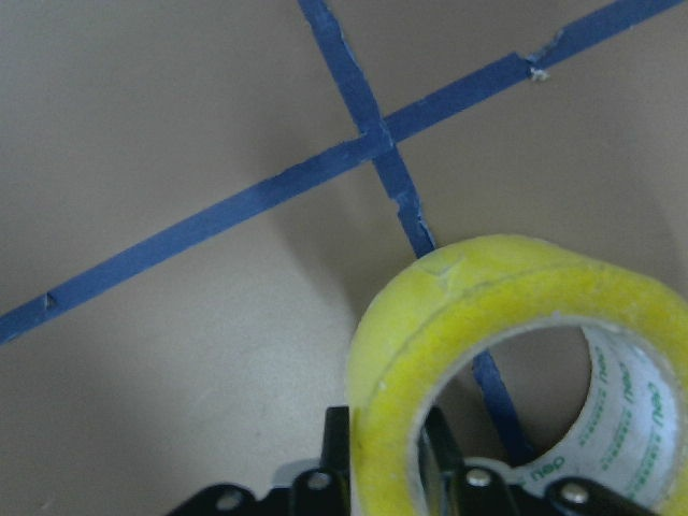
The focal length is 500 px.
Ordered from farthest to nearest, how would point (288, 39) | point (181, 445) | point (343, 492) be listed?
point (181, 445) → point (288, 39) → point (343, 492)

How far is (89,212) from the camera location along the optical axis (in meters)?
0.185

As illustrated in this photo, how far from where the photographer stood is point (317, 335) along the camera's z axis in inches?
7.54

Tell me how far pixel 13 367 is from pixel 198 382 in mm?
75

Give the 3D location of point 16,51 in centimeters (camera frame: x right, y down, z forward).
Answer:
(-11.6, -7.3, 17.5)

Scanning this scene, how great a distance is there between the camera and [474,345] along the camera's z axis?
131mm

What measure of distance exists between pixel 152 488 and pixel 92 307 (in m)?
0.080

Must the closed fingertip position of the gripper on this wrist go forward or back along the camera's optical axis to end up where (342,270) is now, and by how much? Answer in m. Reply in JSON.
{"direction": "forward", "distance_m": 0.026}

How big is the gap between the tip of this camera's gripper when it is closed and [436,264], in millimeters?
58

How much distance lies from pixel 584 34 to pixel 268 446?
191 millimetres

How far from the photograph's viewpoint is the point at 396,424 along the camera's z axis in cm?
13.7

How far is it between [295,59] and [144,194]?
0.239ft

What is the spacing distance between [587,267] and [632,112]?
0.257 feet

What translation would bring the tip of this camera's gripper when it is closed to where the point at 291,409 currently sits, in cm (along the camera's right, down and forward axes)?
(-3.3, 0.2, 3.8)

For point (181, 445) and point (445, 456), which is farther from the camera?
point (181, 445)

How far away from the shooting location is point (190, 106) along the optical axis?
0.177 metres

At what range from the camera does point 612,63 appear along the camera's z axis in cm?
16.9

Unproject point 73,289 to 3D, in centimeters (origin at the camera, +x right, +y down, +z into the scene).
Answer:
(-10.4, 1.2, 19.1)

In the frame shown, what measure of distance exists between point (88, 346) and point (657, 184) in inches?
8.68

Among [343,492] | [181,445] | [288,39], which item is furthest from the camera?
[181,445]

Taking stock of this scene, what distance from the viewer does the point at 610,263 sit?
183mm

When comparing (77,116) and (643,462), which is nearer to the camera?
(643,462)

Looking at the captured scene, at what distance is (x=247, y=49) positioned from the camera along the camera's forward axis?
0.172 m

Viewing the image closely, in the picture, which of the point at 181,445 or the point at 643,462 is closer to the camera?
the point at 643,462

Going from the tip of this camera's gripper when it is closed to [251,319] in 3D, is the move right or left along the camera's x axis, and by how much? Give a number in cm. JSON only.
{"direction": "left", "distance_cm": 4.8}

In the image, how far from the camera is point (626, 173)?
0.578 ft

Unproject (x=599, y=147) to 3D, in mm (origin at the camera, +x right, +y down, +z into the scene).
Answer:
(88, -39, 175)
